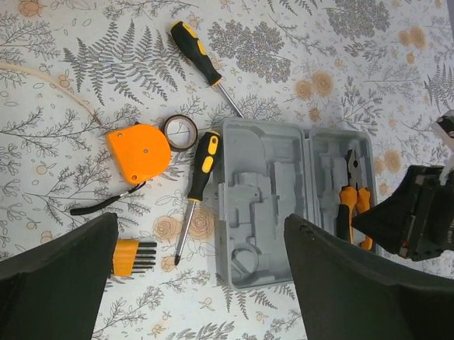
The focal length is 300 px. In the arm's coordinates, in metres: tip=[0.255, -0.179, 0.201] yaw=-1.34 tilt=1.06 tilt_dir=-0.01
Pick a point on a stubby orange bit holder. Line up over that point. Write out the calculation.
Stubby orange bit holder: pixel (130, 256)
Where the gripper would land: (131, 222)
Gap right in the image ≈ -0.002 m
Gap up in the image ≈ -0.035 m
Image right, in the arm's axes = (cos(yaw), sin(yaw)) = (cos(-1.34), sin(-1.34)) = (0.229, -0.973)
Image up, in the arm's axes = (-sin(yaw), cos(yaw)) = (0.973, 0.229)
Move = gap right × image right + gap up × image up = -0.002 × (0.229, -0.973) + (-0.035) × (0.973, 0.229) = (-0.035, -0.006) m
Goal = tip + move = (0.255, -0.179) + (-0.035, -0.006) = (0.220, -0.185) m
Distance to move = √((-0.035)² + (-0.006)²) = 0.036 m
Lined up already (within 0.02 m)? 0.036 ≥ 0.02, so no
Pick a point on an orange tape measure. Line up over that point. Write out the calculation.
Orange tape measure: pixel (138, 151)
Where the gripper would land: (131, 222)
Gap right in the image ≈ 0.001 m
Gap up in the image ≈ 0.073 m
Image right, in the arm's axes = (cos(yaw), sin(yaw)) = (cos(-1.34), sin(-1.34)) = (0.229, -0.973)
Image up, in the arm's axes = (-sin(yaw), cos(yaw)) = (0.973, 0.229)
Move = gap right × image right + gap up × image up = 0.001 × (0.229, -0.973) + 0.073 × (0.973, 0.229) = (0.071, 0.016) m
Goal = tip + move = (0.255, -0.179) + (0.071, 0.016) = (0.326, -0.163) m
Distance to move = √(0.071² + 0.016²) = 0.073 m
Lined up already (within 0.02 m)? 0.073 ≥ 0.02, so no
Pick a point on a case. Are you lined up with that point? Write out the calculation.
Case: pixel (267, 194)
Where the gripper would land: (131, 222)
Gap right in the image ≈ 0.161 m
Gap up in the image ≈ 0.035 m
Image right, in the arm's axes = (cos(yaw), sin(yaw)) = (cos(-1.34), sin(-1.34)) = (0.229, -0.973)
Image up, in the arm's axes = (-sin(yaw), cos(yaw)) = (0.973, 0.229)
Move = gap right × image right + gap up × image up = 0.161 × (0.229, -0.973) + 0.035 × (0.973, 0.229) = (0.071, -0.149) m
Goal = tip + move = (0.255, -0.179) + (0.071, -0.149) = (0.326, -0.328) m
Distance to move = √(0.071² + (-0.149)²) = 0.165 m
Lined up (within 0.02 m)? 0.165 ≥ 0.02, so no
